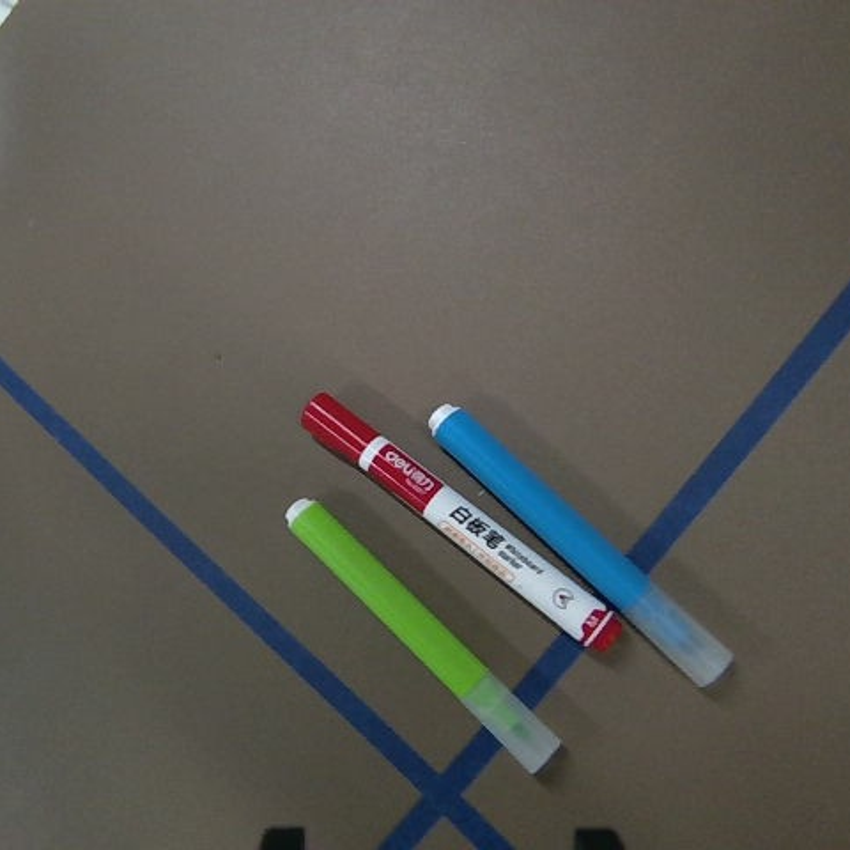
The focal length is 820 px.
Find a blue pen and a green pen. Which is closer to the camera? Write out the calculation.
Blue pen: at (592, 556), depth ≈ 28.6 cm
Green pen: at (344, 556), depth ≈ 31.6 cm
Depths: 28.6 < 31.6
Answer: blue pen
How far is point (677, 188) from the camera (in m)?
0.302
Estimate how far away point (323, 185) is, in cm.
34.8
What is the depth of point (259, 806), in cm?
32.7
